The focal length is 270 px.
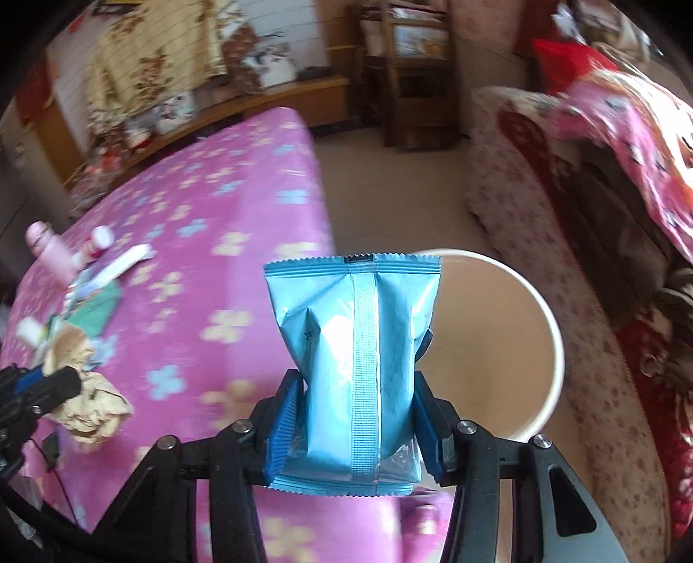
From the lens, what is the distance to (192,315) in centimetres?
22.8

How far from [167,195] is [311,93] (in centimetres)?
107.2

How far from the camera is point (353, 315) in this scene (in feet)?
0.325

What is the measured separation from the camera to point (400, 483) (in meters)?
0.091

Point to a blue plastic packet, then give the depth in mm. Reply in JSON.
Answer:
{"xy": [355, 329], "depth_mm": 98}

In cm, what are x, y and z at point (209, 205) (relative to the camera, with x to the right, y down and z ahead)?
(-20.9, -14.6, 33.2)

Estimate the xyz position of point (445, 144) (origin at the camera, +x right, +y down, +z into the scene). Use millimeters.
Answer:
(499, -856, 1168)

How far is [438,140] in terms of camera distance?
114.4 cm

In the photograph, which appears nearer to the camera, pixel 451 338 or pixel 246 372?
pixel 246 372

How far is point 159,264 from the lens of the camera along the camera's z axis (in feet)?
0.917

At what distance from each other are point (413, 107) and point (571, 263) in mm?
1050

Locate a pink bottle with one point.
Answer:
(48, 247)

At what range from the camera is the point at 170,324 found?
22.6cm

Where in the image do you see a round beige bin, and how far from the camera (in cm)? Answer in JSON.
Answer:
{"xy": [490, 347], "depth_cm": 42.1}

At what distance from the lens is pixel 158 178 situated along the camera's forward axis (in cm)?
47.1

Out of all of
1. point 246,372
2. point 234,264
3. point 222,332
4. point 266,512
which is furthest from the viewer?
point 234,264

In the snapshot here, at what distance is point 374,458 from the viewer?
0.089 m

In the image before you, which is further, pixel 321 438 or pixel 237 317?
pixel 237 317

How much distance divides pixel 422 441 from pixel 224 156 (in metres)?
0.574

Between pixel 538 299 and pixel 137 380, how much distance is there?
0.470 m
